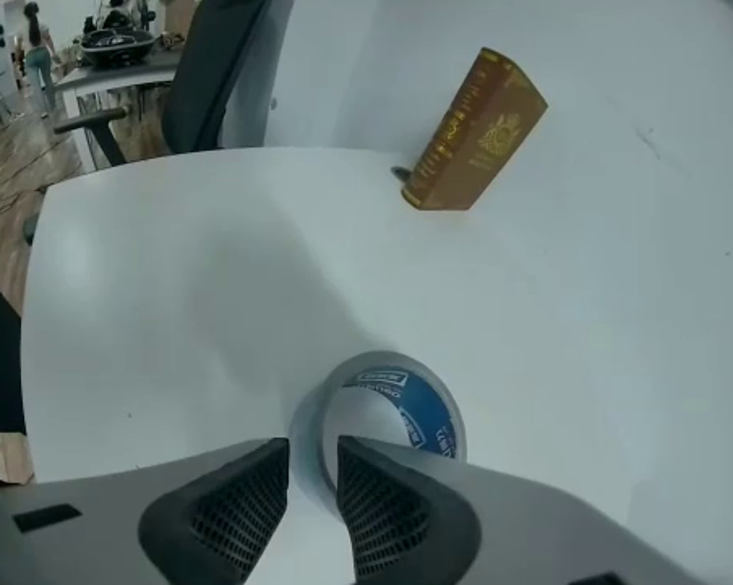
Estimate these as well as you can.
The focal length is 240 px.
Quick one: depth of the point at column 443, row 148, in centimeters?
29.4
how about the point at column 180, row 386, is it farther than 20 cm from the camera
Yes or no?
no
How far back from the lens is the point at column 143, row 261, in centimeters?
14.1
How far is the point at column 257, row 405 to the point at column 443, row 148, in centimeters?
34.4
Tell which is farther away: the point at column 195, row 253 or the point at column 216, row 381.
point at column 195, row 253
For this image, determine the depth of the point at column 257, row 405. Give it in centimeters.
12.8
